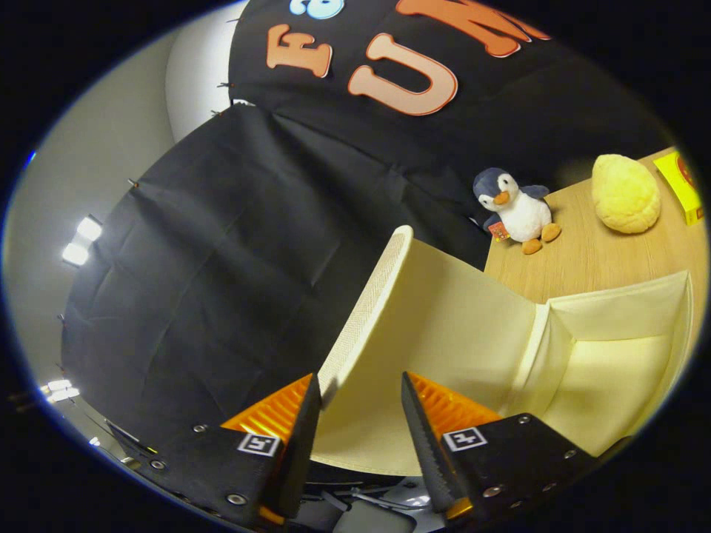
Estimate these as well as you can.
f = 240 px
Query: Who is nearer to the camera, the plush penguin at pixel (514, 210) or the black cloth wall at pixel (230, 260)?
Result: That's the plush penguin.
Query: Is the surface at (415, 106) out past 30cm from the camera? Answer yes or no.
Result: yes
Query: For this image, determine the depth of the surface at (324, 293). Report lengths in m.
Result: That's 0.813m.
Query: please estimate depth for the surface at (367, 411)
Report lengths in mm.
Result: The surface at (367, 411) sits about 140mm away.
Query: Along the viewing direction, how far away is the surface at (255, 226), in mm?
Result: 798mm from the camera.
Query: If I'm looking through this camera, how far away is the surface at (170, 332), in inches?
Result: Somewhere near 25.2in.
